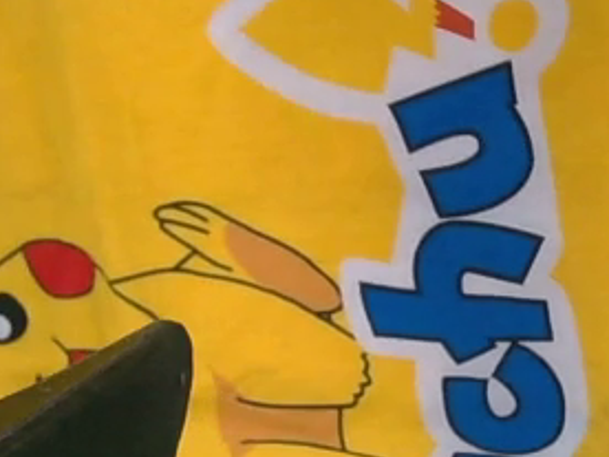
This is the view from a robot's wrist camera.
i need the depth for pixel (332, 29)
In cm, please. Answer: It's about 27.7 centimeters away.
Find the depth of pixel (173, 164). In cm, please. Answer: Roughly 32.6 centimeters.
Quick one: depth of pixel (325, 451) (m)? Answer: Depth: 0.345 meters.
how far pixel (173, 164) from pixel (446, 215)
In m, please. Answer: About 0.105 meters, straight-line.
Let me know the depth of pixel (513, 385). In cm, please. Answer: Depth: 29.5 centimeters.
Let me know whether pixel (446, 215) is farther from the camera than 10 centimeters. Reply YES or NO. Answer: YES
